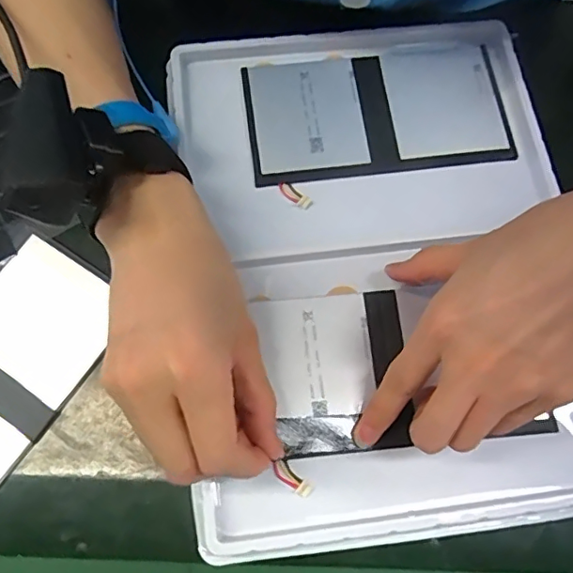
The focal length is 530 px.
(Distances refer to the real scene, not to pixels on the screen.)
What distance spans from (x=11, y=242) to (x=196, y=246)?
0.472 ft

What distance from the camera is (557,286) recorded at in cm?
21.3

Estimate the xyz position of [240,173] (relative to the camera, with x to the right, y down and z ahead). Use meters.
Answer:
(-0.030, -0.074, 0.350)

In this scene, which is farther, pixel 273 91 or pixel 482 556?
pixel 273 91

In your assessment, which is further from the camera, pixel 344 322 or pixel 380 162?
pixel 380 162

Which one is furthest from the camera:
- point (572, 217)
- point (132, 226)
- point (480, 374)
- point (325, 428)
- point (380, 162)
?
point (380, 162)

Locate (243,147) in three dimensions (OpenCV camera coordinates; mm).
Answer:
(-29, -93, 356)

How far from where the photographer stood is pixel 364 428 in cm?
29.0

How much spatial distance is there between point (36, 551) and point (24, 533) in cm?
1.1

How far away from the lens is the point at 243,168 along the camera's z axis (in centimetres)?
35.1

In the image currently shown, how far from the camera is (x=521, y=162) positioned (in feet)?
1.15

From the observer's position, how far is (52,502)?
0.29m

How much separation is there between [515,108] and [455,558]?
283mm

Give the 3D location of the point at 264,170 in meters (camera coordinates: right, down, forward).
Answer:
(-0.014, -0.076, 0.347)

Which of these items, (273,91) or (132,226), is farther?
(273,91)

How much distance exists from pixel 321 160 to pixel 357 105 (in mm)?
49

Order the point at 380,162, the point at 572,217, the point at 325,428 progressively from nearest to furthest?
the point at 572,217 < the point at 325,428 < the point at 380,162

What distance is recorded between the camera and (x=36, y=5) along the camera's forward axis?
304mm

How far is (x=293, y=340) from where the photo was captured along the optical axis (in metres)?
0.31

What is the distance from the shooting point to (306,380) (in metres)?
0.30

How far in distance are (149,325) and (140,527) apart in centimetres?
12.4

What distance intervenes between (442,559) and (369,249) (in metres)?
0.18

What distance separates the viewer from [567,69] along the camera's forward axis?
1.409 ft
